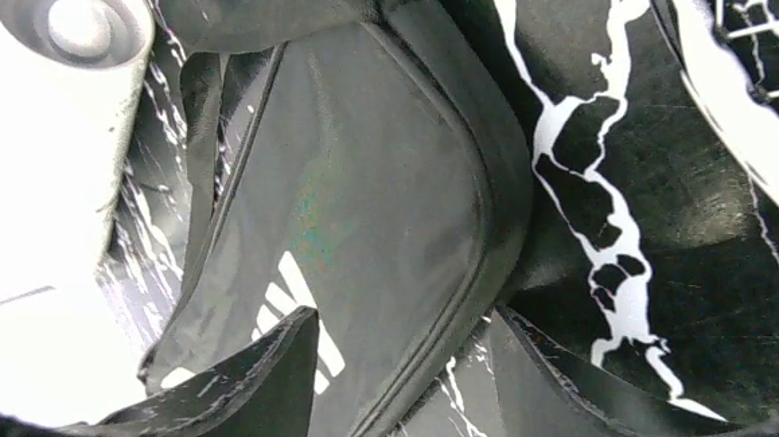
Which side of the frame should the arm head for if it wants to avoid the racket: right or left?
left
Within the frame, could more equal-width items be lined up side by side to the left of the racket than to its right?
yes
